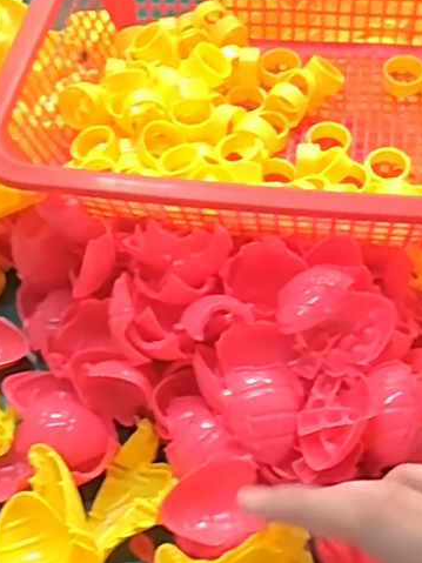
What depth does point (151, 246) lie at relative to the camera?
13.72 inches

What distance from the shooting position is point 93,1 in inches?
17.28

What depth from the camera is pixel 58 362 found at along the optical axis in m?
0.357

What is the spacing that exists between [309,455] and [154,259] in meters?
0.127

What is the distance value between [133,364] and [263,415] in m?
0.070

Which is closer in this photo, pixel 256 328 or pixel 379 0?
pixel 256 328

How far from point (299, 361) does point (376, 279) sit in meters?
0.095

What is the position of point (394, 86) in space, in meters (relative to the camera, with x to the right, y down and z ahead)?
(0.116, -0.123, 0.426)

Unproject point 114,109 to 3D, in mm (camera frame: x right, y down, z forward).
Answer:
(-55, -99, 401)

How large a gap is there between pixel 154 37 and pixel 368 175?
0.519 feet

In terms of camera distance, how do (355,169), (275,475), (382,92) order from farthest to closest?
(382,92)
(355,169)
(275,475)

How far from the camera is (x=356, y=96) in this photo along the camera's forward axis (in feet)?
1.412

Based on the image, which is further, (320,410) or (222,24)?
(222,24)

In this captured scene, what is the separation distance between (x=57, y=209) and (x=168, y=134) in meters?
0.077

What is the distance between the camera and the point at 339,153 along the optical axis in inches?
14.99

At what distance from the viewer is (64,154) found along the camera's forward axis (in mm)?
398

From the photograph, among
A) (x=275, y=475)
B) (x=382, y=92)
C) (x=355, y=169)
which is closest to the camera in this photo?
(x=275, y=475)

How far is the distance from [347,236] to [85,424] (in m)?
0.167

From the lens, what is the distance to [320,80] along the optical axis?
41.7 cm

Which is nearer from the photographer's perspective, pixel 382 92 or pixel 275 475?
pixel 275 475

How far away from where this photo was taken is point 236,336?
321mm

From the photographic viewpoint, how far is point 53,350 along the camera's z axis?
362mm

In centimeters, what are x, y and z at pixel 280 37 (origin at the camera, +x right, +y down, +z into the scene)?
(4.7, -16.2, 45.6)
